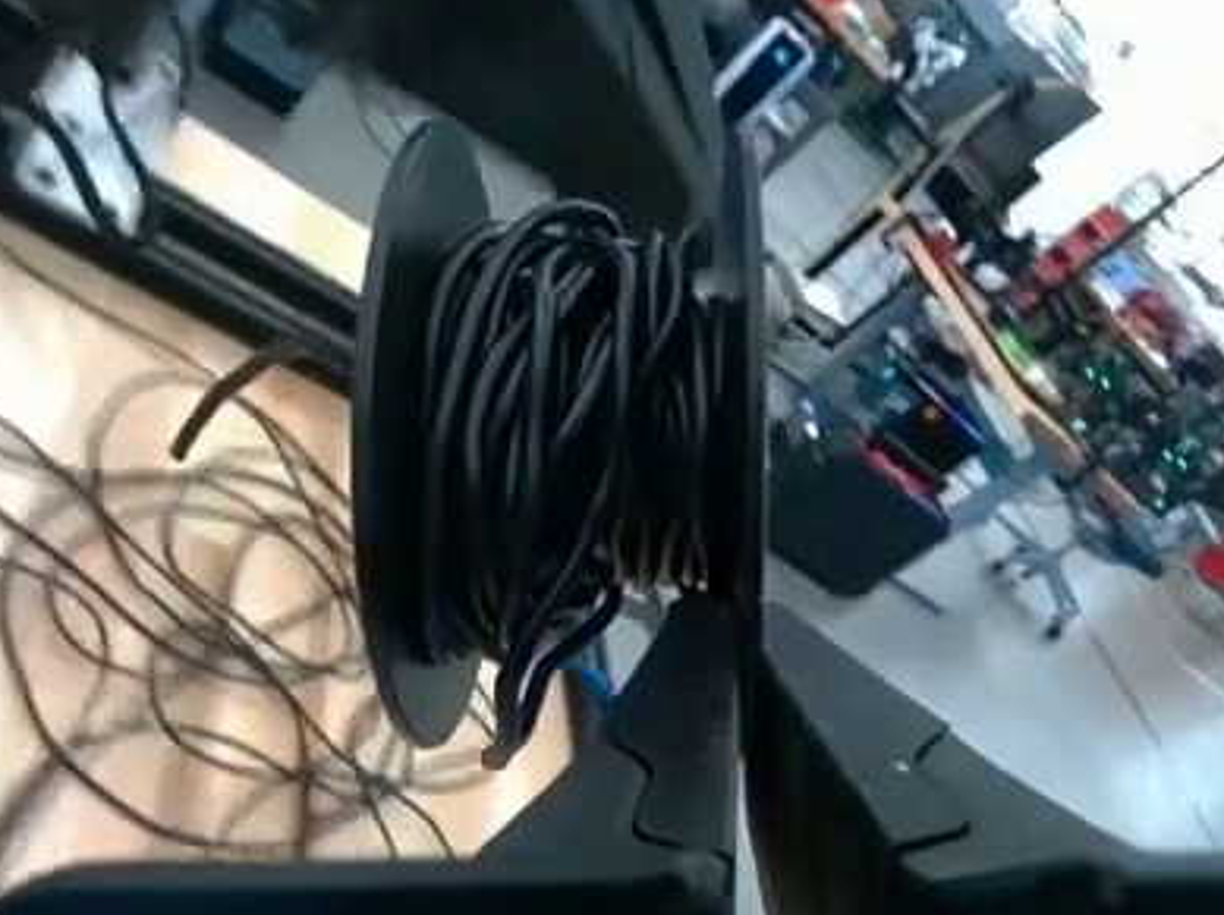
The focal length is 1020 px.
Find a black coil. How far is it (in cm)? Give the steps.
Location: (574, 356)
Opposite edges: (423, 479), (718, 491)
Size in pixels = sqrt((718 - 423)^2 + (491 - 479)^2) = 295 px
True size: about 3.2 cm
Depth = focal length * true size / size in pixels = 1020 * 3.2 / 295 = 11.1 cm
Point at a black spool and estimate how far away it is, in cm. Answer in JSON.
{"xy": [391, 485], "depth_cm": 11.0}
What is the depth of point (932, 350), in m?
3.501
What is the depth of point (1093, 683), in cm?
421.7
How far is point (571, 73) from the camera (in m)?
0.182
